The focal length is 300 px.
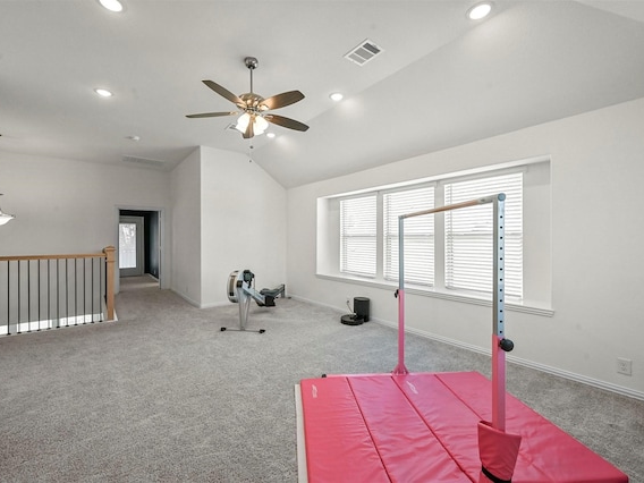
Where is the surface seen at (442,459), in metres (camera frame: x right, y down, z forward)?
(0.67, 1.22, 1.68)

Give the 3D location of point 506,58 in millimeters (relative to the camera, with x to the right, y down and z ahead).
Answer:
(1610, -1608, 2678)

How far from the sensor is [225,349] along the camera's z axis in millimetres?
3568

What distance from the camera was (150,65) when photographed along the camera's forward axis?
9.76ft

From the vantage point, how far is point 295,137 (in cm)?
508

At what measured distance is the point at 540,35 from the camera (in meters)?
2.42

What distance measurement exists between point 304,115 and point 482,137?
231 centimetres

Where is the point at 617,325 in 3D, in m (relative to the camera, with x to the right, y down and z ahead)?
(2.60, 0.75, 2.74)

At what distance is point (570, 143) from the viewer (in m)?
2.96

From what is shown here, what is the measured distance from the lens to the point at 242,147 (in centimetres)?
583

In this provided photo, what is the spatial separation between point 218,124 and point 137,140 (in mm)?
1860

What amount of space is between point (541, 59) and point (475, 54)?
1.69 feet

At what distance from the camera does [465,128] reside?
3.53 metres

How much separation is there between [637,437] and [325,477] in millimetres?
2216

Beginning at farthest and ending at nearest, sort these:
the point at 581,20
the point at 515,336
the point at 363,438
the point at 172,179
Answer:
the point at 172,179
the point at 515,336
the point at 581,20
the point at 363,438

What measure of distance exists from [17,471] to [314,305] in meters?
4.66

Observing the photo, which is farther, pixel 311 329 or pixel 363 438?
pixel 311 329

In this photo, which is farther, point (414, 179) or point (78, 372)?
point (414, 179)

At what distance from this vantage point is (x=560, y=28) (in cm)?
234

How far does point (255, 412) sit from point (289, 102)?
2.59 m

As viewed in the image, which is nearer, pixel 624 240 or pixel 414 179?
pixel 624 240

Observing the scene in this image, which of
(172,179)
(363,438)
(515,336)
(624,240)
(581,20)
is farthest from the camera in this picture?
(172,179)

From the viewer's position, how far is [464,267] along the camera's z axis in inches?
159
